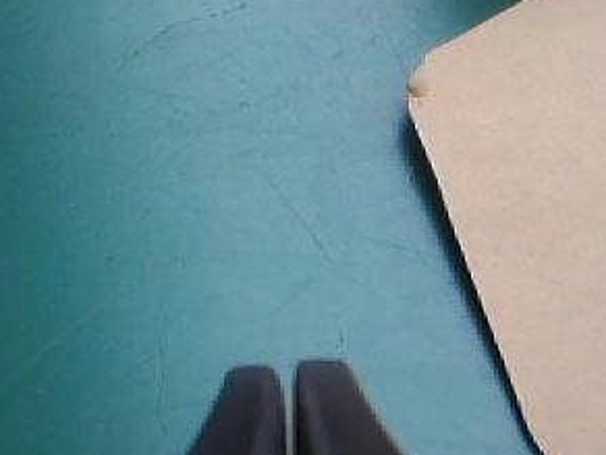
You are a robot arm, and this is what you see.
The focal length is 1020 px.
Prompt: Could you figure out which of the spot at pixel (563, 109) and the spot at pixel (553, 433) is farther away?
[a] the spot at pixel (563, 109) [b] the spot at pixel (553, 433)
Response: [a] the spot at pixel (563, 109)

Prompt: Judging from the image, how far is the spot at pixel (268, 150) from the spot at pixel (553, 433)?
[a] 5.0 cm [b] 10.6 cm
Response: [b] 10.6 cm

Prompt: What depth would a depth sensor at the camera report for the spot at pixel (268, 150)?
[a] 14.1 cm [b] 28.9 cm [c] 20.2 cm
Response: [b] 28.9 cm

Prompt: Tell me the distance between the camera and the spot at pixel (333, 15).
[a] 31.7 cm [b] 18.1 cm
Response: [a] 31.7 cm

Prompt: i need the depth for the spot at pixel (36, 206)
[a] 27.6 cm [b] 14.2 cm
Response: [a] 27.6 cm

